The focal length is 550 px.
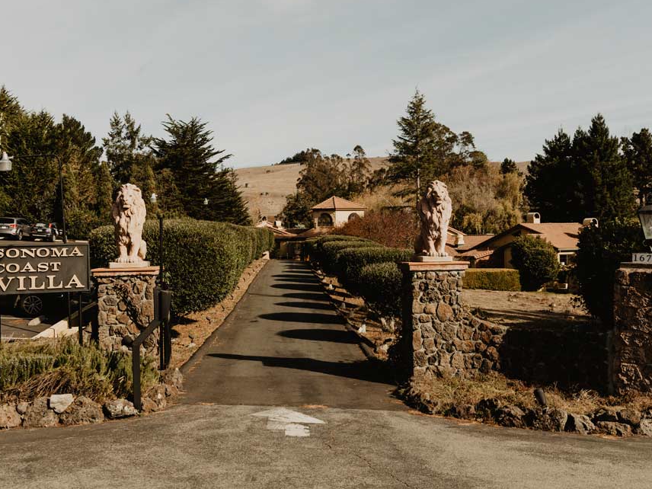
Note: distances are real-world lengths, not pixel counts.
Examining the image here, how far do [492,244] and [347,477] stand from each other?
158ft

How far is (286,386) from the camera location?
425 inches

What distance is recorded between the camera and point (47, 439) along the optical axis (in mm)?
7053

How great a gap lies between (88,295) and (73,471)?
552 inches

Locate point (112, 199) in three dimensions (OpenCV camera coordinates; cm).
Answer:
(-2178, -462, 5647)

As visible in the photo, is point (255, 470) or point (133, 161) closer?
point (255, 470)

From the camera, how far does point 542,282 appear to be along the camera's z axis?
42028 millimetres

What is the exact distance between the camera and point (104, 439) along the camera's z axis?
274 inches

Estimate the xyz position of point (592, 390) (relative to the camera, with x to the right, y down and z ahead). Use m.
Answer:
(4.92, 2.69, 10.21)

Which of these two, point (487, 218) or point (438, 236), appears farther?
point (487, 218)

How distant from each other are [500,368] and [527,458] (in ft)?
14.9

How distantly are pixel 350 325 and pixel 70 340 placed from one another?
434 inches

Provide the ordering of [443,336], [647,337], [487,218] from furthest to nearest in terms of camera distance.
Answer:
[487,218] > [443,336] > [647,337]

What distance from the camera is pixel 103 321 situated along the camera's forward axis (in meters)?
11.3

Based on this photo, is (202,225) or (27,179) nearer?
(202,225)

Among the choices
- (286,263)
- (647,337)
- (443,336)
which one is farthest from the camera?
(286,263)

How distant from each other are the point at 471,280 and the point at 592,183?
26.6 meters

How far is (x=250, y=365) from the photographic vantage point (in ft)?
41.9

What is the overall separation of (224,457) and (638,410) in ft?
22.2

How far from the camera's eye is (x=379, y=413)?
9009 mm

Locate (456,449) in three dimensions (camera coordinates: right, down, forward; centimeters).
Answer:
(167, 262, 708)

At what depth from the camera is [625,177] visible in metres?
59.2

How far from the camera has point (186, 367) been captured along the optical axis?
1248 cm
